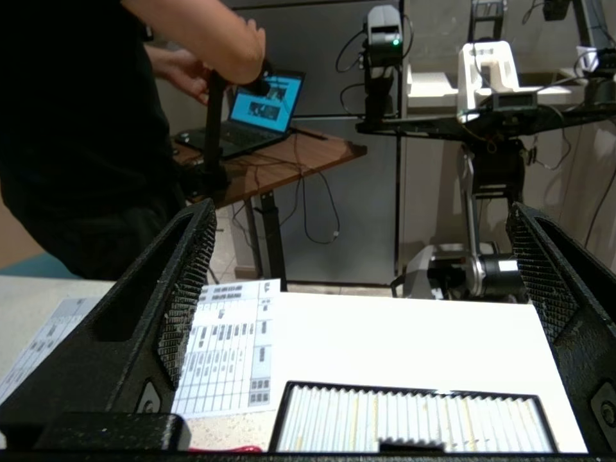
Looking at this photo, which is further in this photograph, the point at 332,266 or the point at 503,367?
the point at 332,266

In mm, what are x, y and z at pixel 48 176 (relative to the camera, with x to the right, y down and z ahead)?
(-406, -85, 675)

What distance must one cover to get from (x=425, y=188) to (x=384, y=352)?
1417 millimetres

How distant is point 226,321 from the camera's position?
512 mm

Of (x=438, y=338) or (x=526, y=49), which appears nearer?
(x=438, y=338)

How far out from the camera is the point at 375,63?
1.004 metres

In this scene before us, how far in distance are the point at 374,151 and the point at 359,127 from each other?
1.271 feet

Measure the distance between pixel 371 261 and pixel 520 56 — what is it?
112.5cm

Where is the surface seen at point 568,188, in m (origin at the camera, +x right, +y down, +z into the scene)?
(1.011, -0.164, 1.567)

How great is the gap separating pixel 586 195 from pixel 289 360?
151.2 cm

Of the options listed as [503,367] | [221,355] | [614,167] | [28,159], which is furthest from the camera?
[614,167]

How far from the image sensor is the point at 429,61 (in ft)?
6.289

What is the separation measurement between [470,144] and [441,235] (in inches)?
27.25

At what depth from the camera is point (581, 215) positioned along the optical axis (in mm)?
1541

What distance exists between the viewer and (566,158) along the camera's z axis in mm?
1513

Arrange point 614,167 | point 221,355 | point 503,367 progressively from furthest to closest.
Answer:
point 614,167 → point 221,355 → point 503,367

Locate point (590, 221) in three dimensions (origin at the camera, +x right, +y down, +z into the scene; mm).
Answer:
(1029, -34, 1462)

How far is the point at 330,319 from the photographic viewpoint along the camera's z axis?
493 mm

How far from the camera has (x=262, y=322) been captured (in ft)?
1.660

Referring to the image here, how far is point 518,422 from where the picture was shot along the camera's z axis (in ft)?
0.633

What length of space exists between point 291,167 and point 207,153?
0.242 meters

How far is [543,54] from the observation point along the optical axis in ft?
5.847
